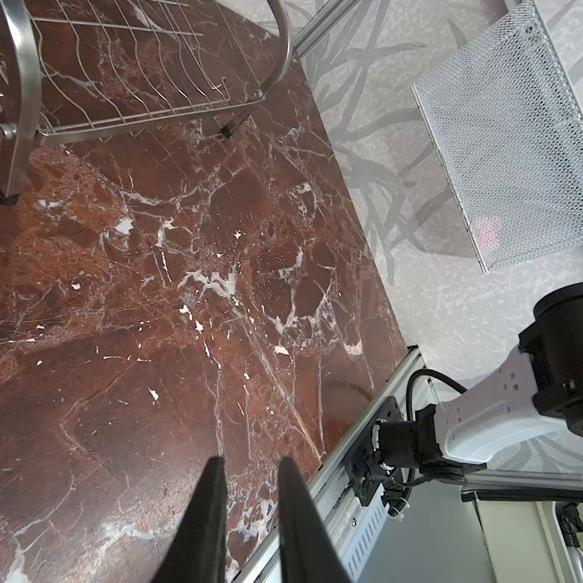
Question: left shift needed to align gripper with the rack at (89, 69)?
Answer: Yes

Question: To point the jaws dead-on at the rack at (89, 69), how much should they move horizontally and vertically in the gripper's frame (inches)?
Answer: Left 6.9in and up 5.1in

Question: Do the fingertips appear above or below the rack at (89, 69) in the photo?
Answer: Below

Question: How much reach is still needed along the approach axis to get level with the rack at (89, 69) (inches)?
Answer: 14.0in

